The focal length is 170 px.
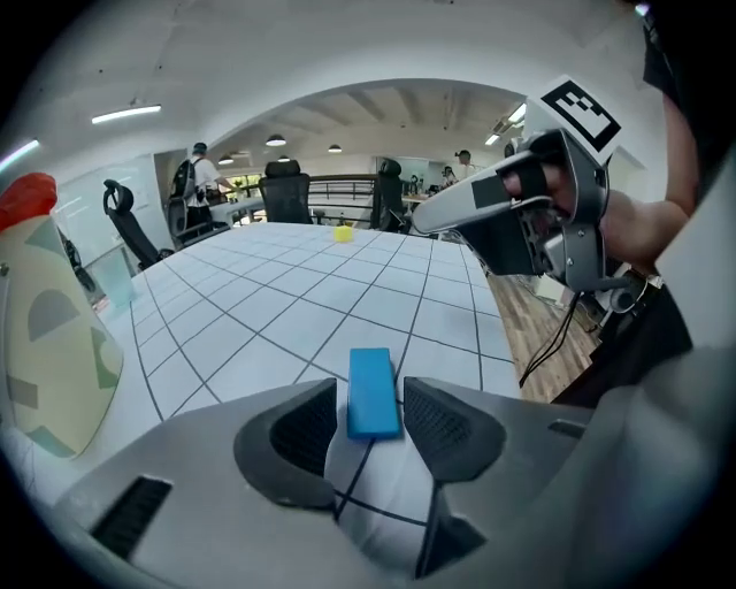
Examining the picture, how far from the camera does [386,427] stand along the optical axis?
0.086 metres

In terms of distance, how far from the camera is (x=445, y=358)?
14.1 centimetres

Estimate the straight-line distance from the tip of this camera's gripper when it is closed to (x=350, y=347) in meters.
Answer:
0.048

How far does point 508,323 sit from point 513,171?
5.510 ft

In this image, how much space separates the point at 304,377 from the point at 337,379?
26 millimetres

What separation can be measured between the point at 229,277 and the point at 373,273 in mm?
241

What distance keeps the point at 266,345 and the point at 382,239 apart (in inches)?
13.42

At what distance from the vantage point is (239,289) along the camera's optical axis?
218 millimetres

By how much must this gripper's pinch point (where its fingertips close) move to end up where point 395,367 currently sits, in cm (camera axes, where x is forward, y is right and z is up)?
(2.5, 1.3, -0.7)

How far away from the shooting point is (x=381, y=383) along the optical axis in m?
0.109

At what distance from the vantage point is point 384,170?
4.765ft

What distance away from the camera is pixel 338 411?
4.11 inches

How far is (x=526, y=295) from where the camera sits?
1.673 metres

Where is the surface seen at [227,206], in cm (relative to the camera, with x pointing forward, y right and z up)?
(170.0, -180.2, 110.5)

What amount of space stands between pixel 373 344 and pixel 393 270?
5.95 inches

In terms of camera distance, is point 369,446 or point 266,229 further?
point 266,229

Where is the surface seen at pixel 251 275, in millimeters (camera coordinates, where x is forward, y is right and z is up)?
(252, -193, 30)

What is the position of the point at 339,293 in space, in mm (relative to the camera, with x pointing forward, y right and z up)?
(218, -38, 0)

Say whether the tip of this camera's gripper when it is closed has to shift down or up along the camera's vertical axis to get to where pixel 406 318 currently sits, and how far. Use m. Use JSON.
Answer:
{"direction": "up", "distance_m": 0.027}

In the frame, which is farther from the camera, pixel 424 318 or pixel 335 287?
pixel 335 287

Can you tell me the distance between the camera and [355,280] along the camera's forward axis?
24.7 centimetres

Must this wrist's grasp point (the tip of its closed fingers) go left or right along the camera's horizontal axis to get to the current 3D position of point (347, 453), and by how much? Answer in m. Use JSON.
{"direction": "left", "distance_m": 0.021}

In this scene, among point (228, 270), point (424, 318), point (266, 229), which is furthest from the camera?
point (266, 229)

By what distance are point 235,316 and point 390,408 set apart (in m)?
0.191

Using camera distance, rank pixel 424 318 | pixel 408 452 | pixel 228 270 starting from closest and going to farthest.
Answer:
pixel 408 452
pixel 424 318
pixel 228 270

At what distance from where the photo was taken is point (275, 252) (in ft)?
1.088

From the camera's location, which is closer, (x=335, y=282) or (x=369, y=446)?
(x=369, y=446)
